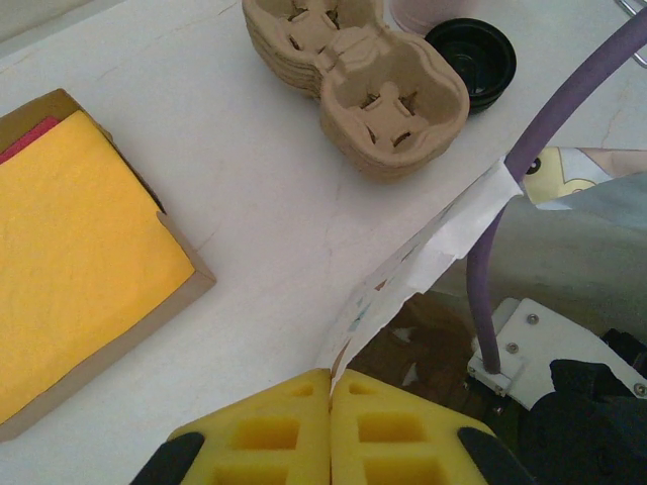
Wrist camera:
How far off is the spot at pixel (365, 421) from whoever took this picture (inches)? Number only.
2.7
Distance of the spot at pixel (435, 323) relative to the spot at pixel (365, 421) (inches)? Number only.
11.0
What's the camera's distance to the spot at pixel (140, 312) (inches)? Number only.
12.8
depth of the spot at pixel (216, 90)
(in inches) Number only.
15.8
Could you figure out which of the spot at pixel (372, 197) and the spot at pixel (628, 403) is farther away?
spot at pixel (372, 197)
What depth would a depth sensor at the camera report for the spot at pixel (435, 323) (inches)? Number only.
13.1
